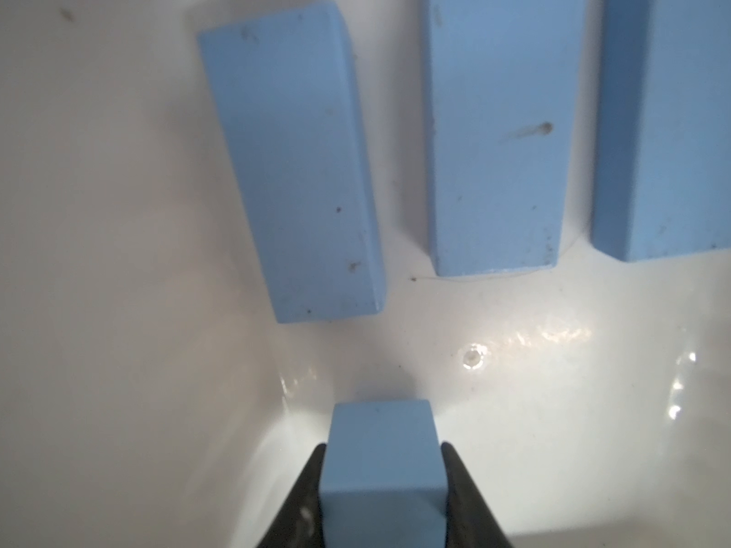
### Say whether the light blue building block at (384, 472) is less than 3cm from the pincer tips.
yes

